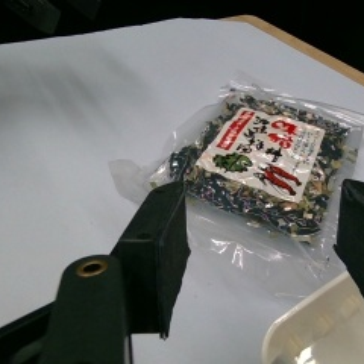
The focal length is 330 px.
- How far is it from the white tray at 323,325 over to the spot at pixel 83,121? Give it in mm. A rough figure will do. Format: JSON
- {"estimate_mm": 314}
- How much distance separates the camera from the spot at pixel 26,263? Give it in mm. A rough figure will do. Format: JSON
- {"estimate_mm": 261}
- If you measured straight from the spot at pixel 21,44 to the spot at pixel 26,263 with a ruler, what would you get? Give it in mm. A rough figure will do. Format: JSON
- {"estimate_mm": 393}
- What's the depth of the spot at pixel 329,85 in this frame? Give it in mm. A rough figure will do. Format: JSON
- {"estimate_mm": 438}
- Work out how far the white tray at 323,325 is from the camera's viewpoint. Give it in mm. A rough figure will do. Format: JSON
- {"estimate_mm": 196}
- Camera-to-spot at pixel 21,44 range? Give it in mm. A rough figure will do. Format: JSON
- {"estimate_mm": 528}
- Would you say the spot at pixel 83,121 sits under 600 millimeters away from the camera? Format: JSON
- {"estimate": true}
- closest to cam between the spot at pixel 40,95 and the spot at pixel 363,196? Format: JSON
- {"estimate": "spot at pixel 363,196"}
